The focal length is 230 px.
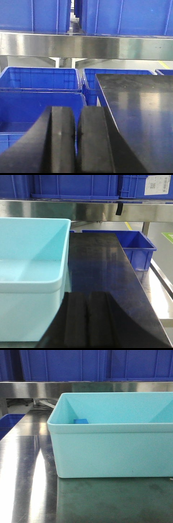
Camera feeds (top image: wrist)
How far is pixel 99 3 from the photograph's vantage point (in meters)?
0.606

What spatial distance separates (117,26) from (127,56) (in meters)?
0.094

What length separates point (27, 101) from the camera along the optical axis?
39.86 inches

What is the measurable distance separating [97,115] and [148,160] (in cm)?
24.7

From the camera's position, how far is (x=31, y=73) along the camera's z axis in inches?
50.26

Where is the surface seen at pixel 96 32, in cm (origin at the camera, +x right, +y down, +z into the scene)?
(2.9, -15.0, 63.4)

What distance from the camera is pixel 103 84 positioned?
563mm

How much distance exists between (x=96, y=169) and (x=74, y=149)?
1.8 cm

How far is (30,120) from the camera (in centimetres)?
104.7

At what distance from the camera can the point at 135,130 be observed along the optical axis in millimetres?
391

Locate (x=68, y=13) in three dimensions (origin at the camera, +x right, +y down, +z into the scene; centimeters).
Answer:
(-4.7, -19.4, 60.4)

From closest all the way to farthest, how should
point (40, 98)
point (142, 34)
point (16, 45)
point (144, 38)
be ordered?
point (16, 45)
point (144, 38)
point (142, 34)
point (40, 98)

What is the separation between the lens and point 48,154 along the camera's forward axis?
0.085 meters

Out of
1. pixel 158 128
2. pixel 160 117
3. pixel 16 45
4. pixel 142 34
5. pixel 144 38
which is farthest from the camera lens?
pixel 142 34

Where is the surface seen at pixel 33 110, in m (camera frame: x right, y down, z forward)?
(-0.240, 0.110, 1.034)

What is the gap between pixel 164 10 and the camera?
644 mm

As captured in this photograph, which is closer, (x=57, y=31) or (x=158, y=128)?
(x=158, y=128)

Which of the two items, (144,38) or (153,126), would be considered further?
(144,38)

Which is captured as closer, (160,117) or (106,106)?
(160,117)

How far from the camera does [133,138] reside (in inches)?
14.54

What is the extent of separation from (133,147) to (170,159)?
49 mm

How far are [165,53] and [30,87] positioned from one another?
2.828ft

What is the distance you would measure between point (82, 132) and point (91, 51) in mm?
505
